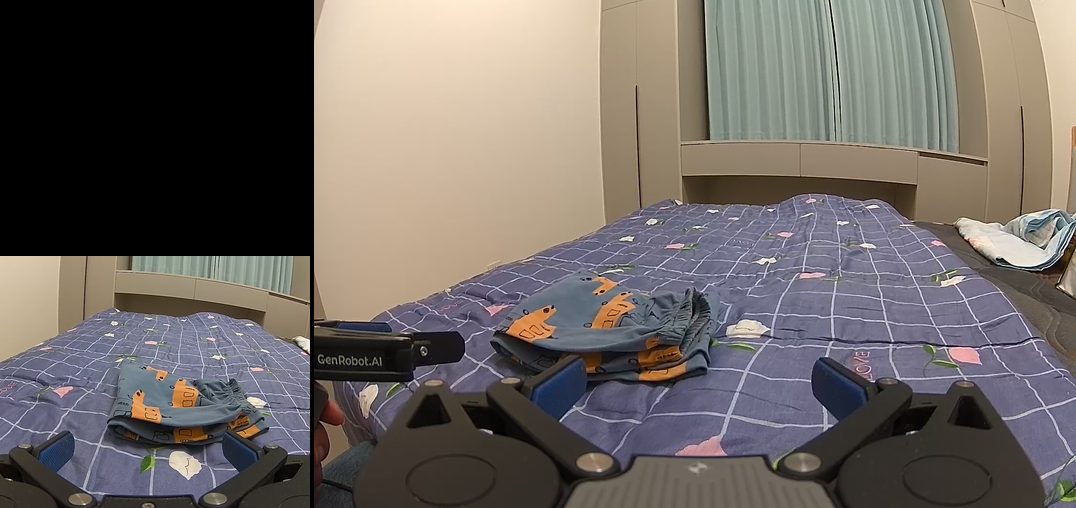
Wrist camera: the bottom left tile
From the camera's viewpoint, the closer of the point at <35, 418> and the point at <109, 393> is the point at <35, 418>.
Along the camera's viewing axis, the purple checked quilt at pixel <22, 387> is 391 millimeters out.
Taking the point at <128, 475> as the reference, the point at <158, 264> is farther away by 1981 millimeters.
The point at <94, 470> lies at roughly 233 millimeters from the camera.
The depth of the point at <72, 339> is 721 millimeters.
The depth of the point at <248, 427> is 318 millimeters.
